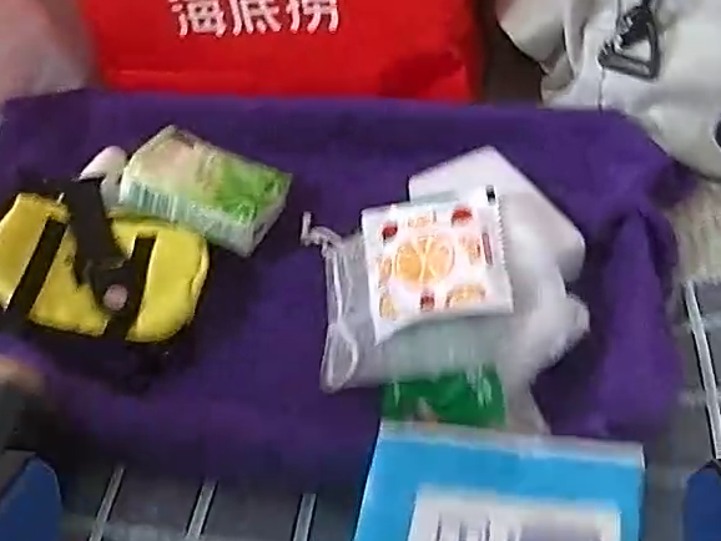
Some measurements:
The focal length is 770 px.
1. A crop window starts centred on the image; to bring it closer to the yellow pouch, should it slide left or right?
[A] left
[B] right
[A]
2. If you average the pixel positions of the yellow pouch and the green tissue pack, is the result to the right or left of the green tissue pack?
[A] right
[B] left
[B]
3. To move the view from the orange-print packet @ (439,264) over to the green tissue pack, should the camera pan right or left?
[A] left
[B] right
[A]
